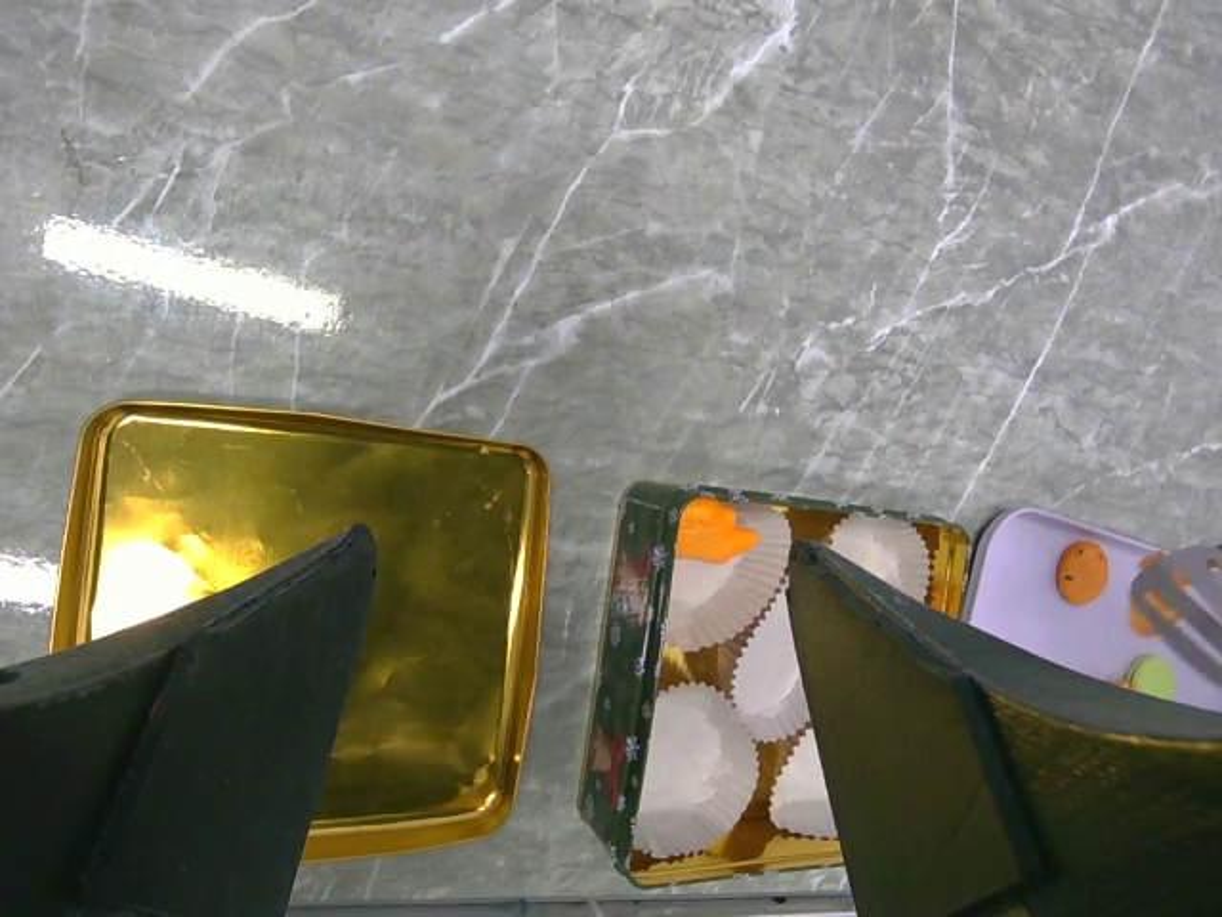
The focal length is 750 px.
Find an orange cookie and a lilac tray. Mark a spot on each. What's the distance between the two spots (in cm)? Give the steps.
Orange cookie: at (1083, 562), depth ≈ 47.9 cm
Lilac tray: at (1016, 602), depth ≈ 46.0 cm
Difference across the image ≈ 5.8 cm
Depth difference = 47.9 − 46.0 = 1.9 cm
Straight-line distance = √(difference across the image² + depth difference²) = √(5.8² + 1.9²) = 6.1 cm
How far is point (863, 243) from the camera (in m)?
0.40
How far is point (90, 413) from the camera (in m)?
0.27
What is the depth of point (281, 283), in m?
0.29
